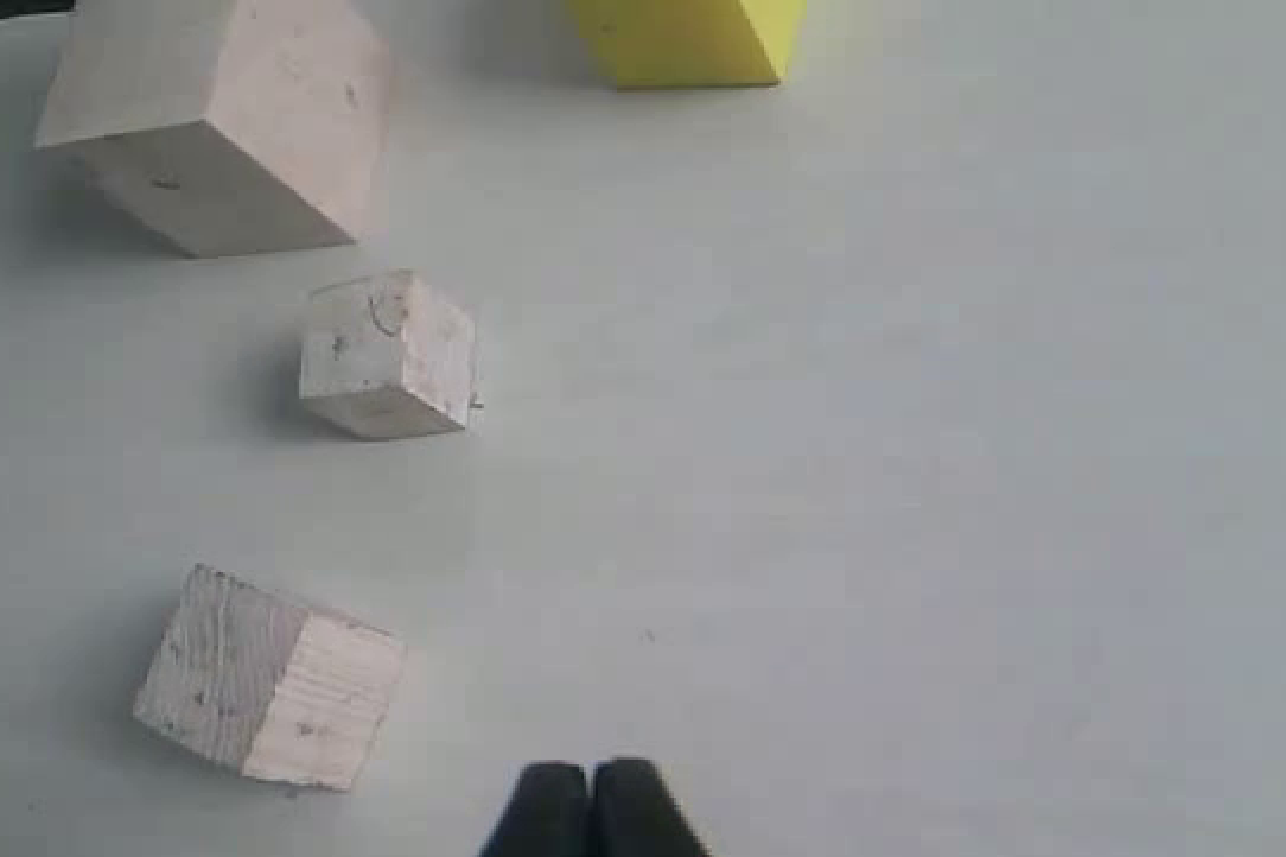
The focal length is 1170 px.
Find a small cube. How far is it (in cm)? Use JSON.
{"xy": [271, 687], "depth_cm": 32.7}
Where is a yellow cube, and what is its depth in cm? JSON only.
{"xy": [651, 41], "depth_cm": 35.8}
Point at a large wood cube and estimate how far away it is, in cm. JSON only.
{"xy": [224, 117], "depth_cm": 36.1}
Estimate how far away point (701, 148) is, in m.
0.369
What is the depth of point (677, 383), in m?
0.349
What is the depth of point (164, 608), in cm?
42.3
